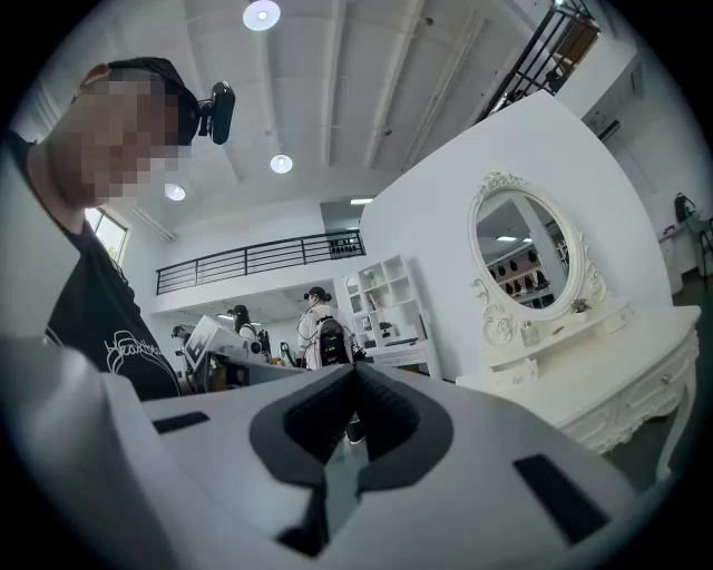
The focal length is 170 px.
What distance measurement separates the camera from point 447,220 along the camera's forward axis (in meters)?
1.61

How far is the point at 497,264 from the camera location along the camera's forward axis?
2.95 m

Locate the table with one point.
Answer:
(623, 379)

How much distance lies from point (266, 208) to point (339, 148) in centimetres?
271.1

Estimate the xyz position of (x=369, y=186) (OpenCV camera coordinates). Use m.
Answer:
(0.422, -3.041, 4.862)

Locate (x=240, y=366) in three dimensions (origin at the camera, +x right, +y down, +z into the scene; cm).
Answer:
(-13.0, 9.5, 15.5)

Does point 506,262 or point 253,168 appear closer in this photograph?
point 506,262

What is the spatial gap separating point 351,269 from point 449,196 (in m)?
2.75

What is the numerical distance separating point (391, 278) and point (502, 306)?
168.3 centimetres

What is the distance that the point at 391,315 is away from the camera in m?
2.91

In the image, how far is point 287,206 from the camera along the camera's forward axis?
14.226ft

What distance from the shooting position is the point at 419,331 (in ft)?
6.19

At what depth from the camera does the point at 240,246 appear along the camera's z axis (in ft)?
12.21

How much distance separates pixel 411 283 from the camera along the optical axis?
6.672ft

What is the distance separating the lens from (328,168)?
183.78 inches

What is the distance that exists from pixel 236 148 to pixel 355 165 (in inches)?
138.28

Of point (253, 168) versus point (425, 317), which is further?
point (253, 168)

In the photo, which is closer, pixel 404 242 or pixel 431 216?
pixel 431 216
